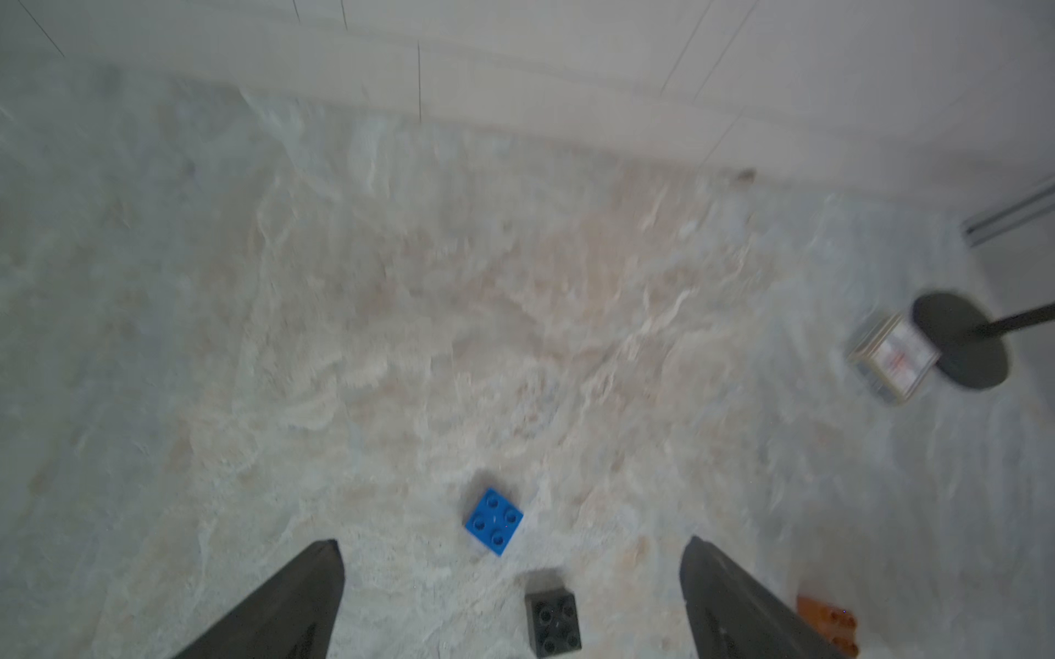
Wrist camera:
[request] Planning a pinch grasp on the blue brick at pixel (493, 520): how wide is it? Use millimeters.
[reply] Maybe 31 millimeters.
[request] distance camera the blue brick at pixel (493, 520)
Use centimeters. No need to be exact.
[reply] Its depth is about 25 centimeters.
